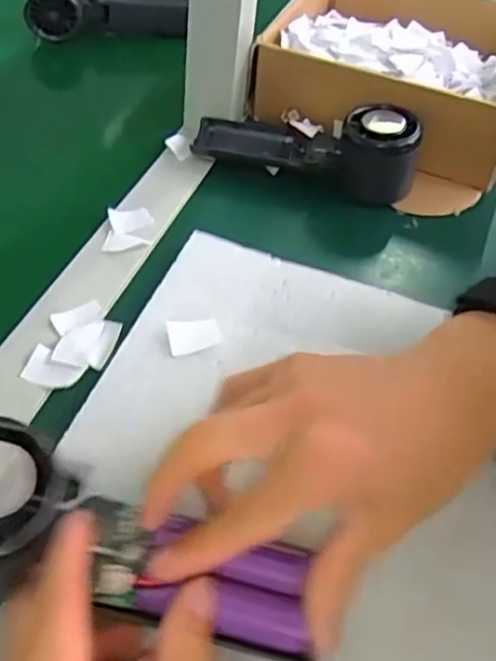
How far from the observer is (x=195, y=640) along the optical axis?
24.8 cm

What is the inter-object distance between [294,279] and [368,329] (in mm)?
52

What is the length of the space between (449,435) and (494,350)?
0.043 meters

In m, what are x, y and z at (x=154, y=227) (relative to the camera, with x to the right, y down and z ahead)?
(-0.063, -0.070, 0.445)

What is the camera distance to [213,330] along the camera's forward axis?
0.383 m

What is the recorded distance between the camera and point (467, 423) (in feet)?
0.950

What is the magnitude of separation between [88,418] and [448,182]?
0.320 meters

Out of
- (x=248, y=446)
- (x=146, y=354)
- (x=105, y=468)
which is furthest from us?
(x=146, y=354)

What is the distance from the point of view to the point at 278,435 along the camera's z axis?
0.866ft

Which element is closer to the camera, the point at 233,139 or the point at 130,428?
the point at 130,428

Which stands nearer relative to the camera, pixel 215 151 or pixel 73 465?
pixel 73 465

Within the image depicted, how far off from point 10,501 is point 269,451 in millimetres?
97

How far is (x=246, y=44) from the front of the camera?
1.608ft

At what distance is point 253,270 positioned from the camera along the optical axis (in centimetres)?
41.5

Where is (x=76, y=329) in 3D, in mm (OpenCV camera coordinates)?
(-97, -2, 383)

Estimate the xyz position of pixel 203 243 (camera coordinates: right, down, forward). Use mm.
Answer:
(-29, -56, 424)

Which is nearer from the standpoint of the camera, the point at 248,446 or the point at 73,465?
the point at 248,446

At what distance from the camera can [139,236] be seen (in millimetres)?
438

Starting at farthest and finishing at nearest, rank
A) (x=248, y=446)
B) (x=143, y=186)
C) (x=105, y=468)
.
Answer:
(x=143, y=186) > (x=105, y=468) > (x=248, y=446)

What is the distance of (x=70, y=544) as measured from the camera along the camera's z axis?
0.825ft

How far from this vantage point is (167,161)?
494mm

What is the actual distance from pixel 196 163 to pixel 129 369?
0.197 meters

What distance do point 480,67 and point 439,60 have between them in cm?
7.2
